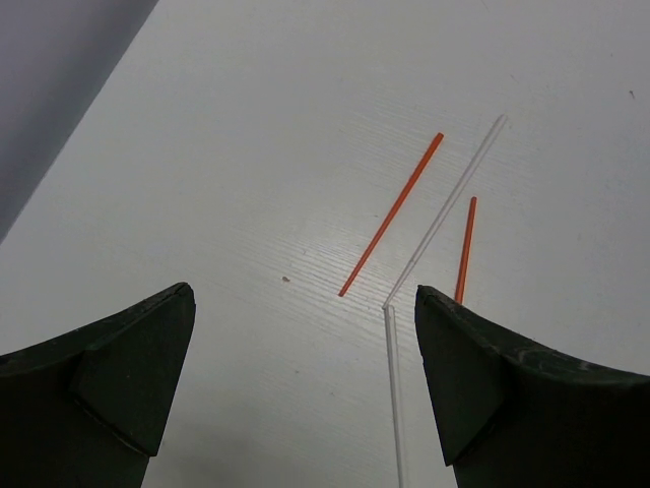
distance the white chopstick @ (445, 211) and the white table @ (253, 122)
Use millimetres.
About 205 millimetres
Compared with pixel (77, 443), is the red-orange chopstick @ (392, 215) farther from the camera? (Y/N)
Y
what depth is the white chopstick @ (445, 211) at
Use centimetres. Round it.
About 37 centimetres
